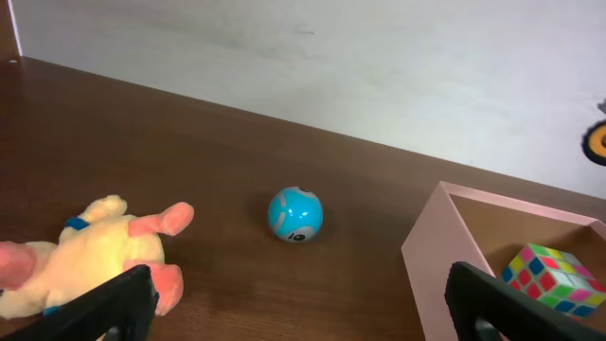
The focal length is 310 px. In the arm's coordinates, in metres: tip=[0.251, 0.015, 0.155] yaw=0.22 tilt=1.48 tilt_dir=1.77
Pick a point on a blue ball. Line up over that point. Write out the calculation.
Blue ball: pixel (295, 214)
Where the gripper would land: below the image
Gap right in the image ≈ 0.020 m
Gap up in the image ≈ 0.178 m
Image right, in the arm's axes = (cos(yaw), sin(yaw)) = (cos(0.22), sin(0.22)) = (0.976, 0.218)
Image up, in the arm's axes = (-sin(yaw), cos(yaw)) = (-0.218, 0.976)
Move = gap right × image right + gap up × image up = 0.020 × (0.976, 0.218) + 0.178 × (-0.218, 0.976) = (-0.019, 0.178) m
Goal = tip + move = (0.251, 0.015) + (-0.019, 0.178) = (0.232, 0.193) m
Length of the move = √((-0.019)² + 0.178²) = 0.179 m
Lined up before the move (within 0.02 m)? 0.179 ≥ 0.02, so no
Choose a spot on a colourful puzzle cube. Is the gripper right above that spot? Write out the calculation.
Colourful puzzle cube: pixel (545, 273)
Where the gripper would land: below the image
Gap right in the image ≈ 0.281 m
Gap up in the image ≈ 0.148 m
Image right, in the arm's axes = (cos(yaw), sin(yaw)) = (cos(0.22), sin(0.22)) = (0.976, 0.218)
Image up, in the arm's axes = (-sin(yaw), cos(yaw)) = (-0.218, 0.976)
Move = gap right × image right + gap up × image up = 0.281 × (0.976, 0.218) + 0.148 × (-0.218, 0.976) = (0.242, 0.206) m
Goal = tip + move = (0.251, 0.015) + (0.242, 0.206) = (0.493, 0.221) m
Length of the move = √(0.242² + 0.206²) = 0.318 m
Lined up (within 0.02 m)? 0.318 ≥ 0.02, so no
